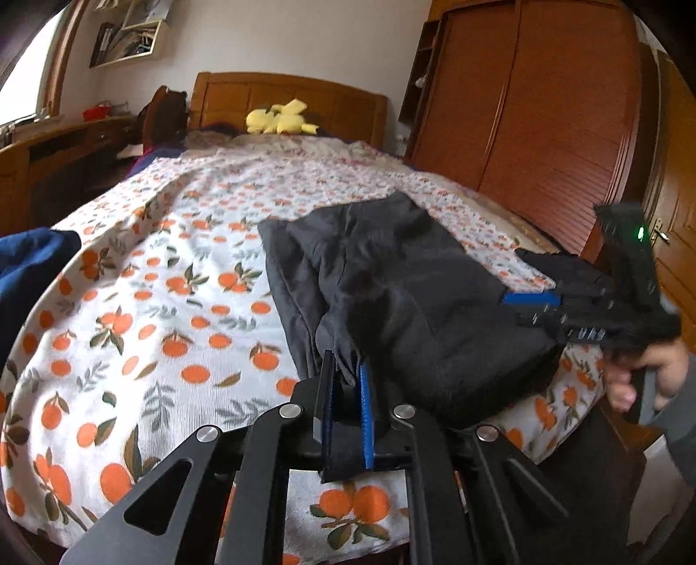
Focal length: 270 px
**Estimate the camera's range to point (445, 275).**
219 mm

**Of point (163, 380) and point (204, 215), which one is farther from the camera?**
point (204, 215)

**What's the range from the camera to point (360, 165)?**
1208 mm

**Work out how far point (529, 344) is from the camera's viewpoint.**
169 mm

